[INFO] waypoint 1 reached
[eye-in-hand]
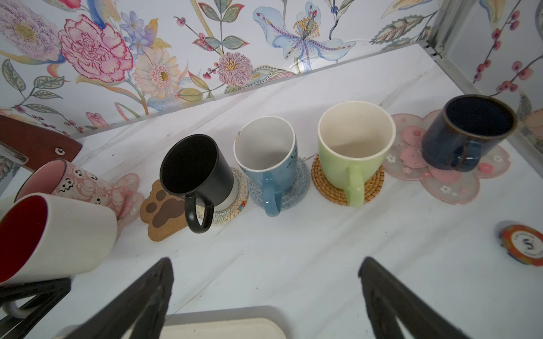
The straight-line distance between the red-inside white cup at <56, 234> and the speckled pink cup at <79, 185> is 14.2 centimeters.
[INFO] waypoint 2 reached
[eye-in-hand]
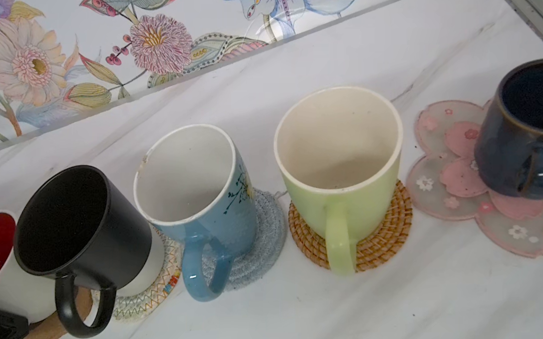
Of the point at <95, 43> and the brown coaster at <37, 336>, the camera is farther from the point at <95, 43>.
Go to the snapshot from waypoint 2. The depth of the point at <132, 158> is 42.7 centimeters.
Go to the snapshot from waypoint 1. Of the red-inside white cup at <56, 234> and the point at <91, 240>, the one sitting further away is the point at <91, 240>.
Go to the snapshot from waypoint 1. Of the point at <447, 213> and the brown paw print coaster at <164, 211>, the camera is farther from the brown paw print coaster at <164, 211>.
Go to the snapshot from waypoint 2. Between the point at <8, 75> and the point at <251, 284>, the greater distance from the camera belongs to the point at <8, 75>.
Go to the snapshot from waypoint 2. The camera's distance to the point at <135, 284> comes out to 30.9 centimeters.
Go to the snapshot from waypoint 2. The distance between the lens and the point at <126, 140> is 44.7 centimeters.
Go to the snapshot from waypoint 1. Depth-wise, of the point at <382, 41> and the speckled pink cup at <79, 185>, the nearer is the speckled pink cup at <79, 185>.
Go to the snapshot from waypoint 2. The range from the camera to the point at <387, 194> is 22.5 centimeters.
